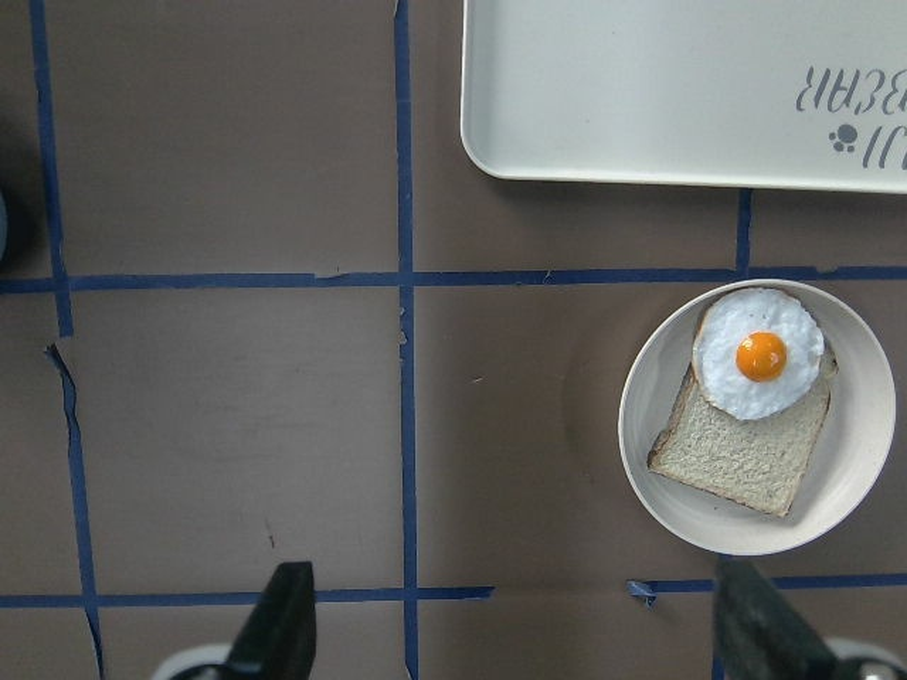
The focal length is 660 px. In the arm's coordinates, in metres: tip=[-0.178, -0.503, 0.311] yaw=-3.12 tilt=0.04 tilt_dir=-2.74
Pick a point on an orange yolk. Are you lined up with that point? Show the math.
Orange yolk: at (760, 353)
Going straight down, the gripper lands at: (461, 379)
Error right in the image ~ 0.200 m
Error up in the image ~ 0.018 m
Image right, in the arm's axes = (cos(yaw), sin(yaw)) = (cos(-3.12), sin(-3.12)) = (-1.000, -0.022)
Image up, in the arm's axes = (-sin(yaw), cos(yaw)) = (0.022, -1.000)
Move = error right * image right + error up * image up = 0.200 * (-1.000, -0.022) + 0.018 * (0.022, -1.000) = (-0.200, -0.022) m
New position = tip + move = (-0.178, -0.503) + (-0.200, -0.022) = (-0.378, -0.525) m
Length of the move = sqrt((-0.200)**2 + (-0.022)**2) = 0.201 m
Lined up (within 0.02 m)? 0.201 >= 0.02, so no
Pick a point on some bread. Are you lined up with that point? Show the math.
Bread: at (751, 463)
Going straight down, the gripper lands at: (461, 379)
Error right in the image ~ 0.206 m
Error up in the image ~ -0.064 m
Image right, in the arm's axes = (cos(yaw), sin(yaw)) = (cos(-3.12), sin(-3.12)) = (-1.000, -0.022)
Image up, in the arm's axes = (-sin(yaw), cos(yaw)) = (0.022, -1.000)
Move = error right * image right + error up * image up = 0.206 * (-1.000, -0.022) + (-0.064) * (0.022, -1.000) = (-0.207, 0.059) m
New position = tip + move = (-0.178, -0.503) + (-0.207, 0.059) = (-0.385, -0.444) m
Length of the move = sqrt((-0.207)**2 + 0.059**2) = 0.215 m
Lined up (within 0.02 m)? 0.215 >= 0.02, so no
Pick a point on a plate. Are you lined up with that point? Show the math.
Plate: at (848, 456)
Going straight down, the gripper lands at: (461, 379)
Error right in the image ~ 0.280 m
Error up in the image ~ -0.063 m
Image right, in the arm's axes = (cos(yaw), sin(yaw)) = (cos(-3.12), sin(-3.12)) = (-1.000, -0.022)
Image up, in the arm's axes = (-sin(yaw), cos(yaw)) = (0.022, -1.000)
Move = error right * image right + error up * image up = 0.280 * (-1.000, -0.022) + (-0.063) * (0.022, -1.000) = (-0.281, 0.057) m
New position = tip + move = (-0.178, -0.503) + (-0.281, 0.057) = (-0.459, -0.446) m
Length of the move = sqrt((-0.281)**2 + 0.057**2) = 0.287 m
Lined up (within 0.02 m)? 0.287 >= 0.02, so no
